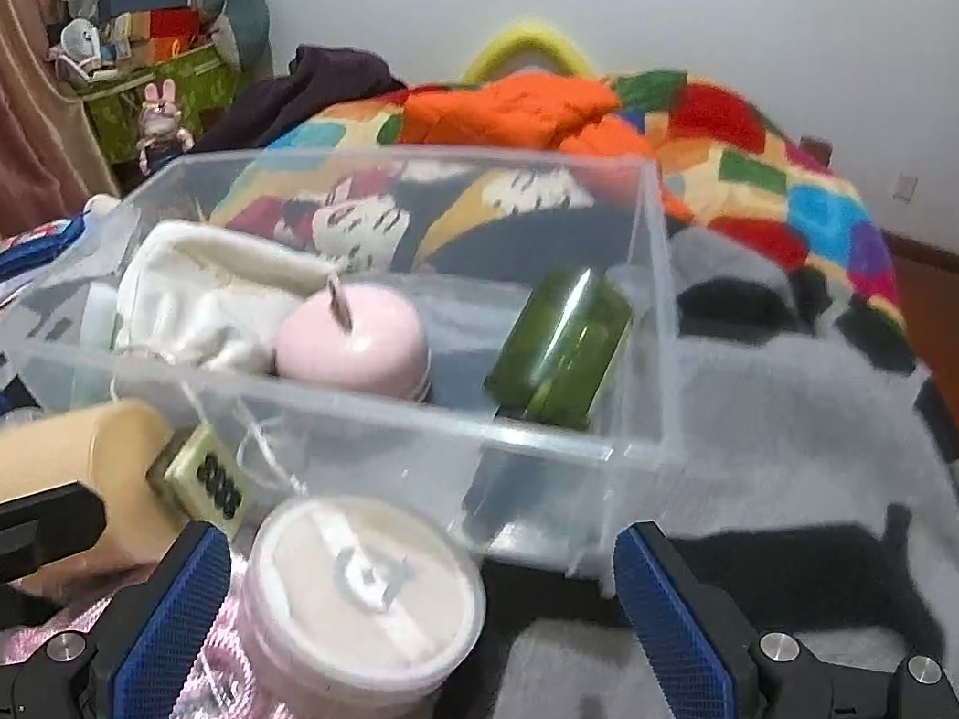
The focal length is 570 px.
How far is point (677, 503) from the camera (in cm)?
19.5
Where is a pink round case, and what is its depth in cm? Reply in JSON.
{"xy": [351, 339], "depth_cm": 20.5}
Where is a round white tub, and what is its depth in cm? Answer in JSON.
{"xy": [363, 599], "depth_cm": 13.6}
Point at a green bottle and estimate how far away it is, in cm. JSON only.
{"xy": [556, 347], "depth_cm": 19.5}
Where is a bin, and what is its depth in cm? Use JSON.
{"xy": [519, 435], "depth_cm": 13.0}
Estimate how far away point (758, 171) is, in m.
0.611
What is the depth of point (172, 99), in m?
1.048
